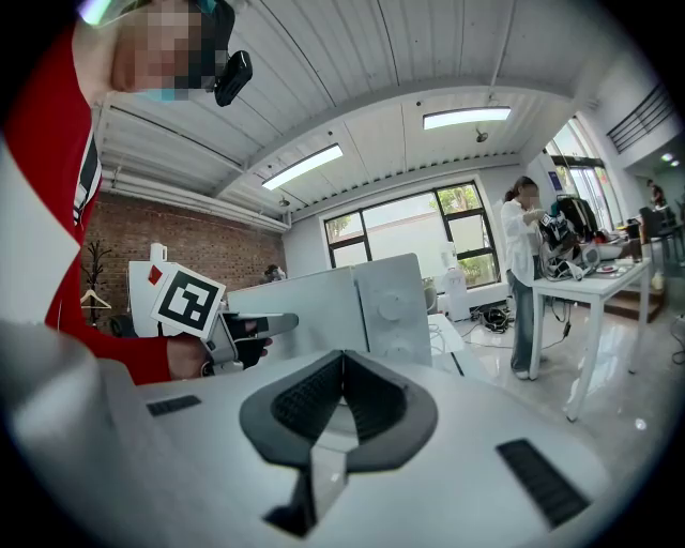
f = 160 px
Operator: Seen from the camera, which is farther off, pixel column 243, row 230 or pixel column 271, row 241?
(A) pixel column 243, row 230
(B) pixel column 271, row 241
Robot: B
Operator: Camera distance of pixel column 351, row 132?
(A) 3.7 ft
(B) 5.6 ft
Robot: B
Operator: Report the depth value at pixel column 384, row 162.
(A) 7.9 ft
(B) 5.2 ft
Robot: A
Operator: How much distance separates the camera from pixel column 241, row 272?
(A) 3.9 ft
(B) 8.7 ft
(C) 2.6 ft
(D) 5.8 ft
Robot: B
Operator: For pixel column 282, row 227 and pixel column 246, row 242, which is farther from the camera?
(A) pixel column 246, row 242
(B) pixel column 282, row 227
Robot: B
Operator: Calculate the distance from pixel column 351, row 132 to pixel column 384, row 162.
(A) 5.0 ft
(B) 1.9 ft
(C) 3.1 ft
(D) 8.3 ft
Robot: C
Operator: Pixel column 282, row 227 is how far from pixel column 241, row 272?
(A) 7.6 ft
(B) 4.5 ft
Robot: B
